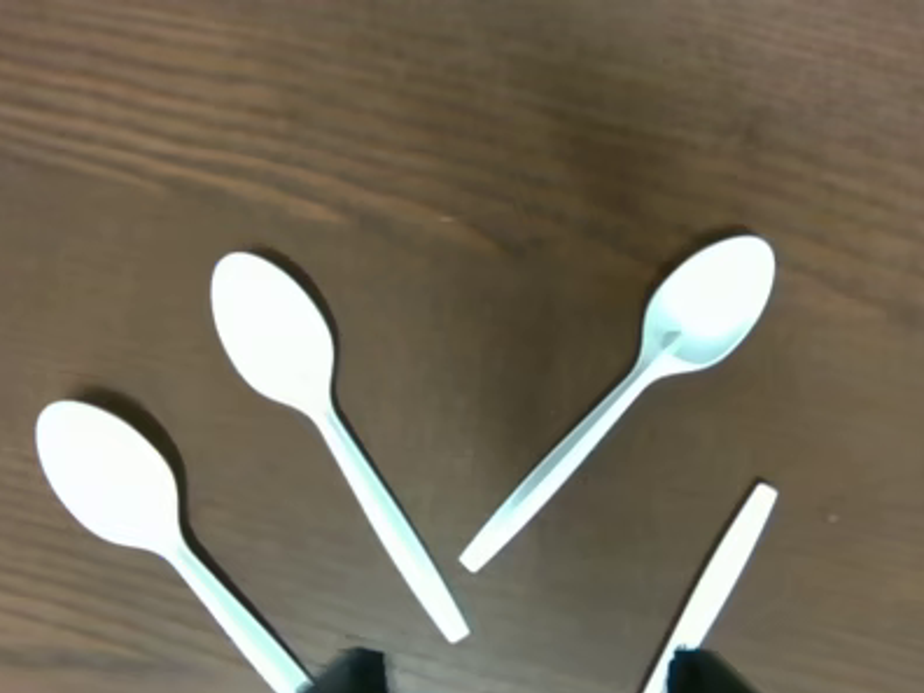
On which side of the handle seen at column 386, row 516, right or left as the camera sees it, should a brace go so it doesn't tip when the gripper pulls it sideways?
right
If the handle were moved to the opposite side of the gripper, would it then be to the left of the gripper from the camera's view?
no
